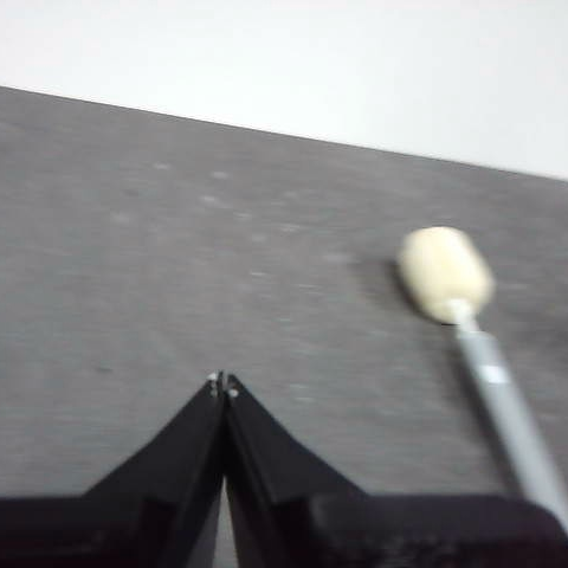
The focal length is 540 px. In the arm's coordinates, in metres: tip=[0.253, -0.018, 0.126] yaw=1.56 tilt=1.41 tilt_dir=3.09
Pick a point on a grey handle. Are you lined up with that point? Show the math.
Grey handle: at (534, 466)
Going straight down, the gripper lands: below the image
Gap right in the image ~ 0.188 m
Gap up in the image ~ 0.096 m
Image right, in the arm's axes = (cos(yaw), sin(yaw)) = (cos(1.56), sin(1.56)) = (0.011, 1.000)
Image up, in the arm's axes = (-sin(yaw), cos(yaw)) = (-1.000, 0.011)
Move = gap right * image right + gap up * image up = 0.188 * (0.011, 1.000) + 0.096 * (-1.000, 0.011) = (-0.094, 0.189) m
Goal = tip + move = (0.253, -0.018) + (-0.094, 0.189) = (0.159, 0.171) m
Distance to move = sqrt((-0.094)**2 + 0.189**2) = 0.211 m
Lined up (within 0.02 m)? 0.211 >= 0.02, so no
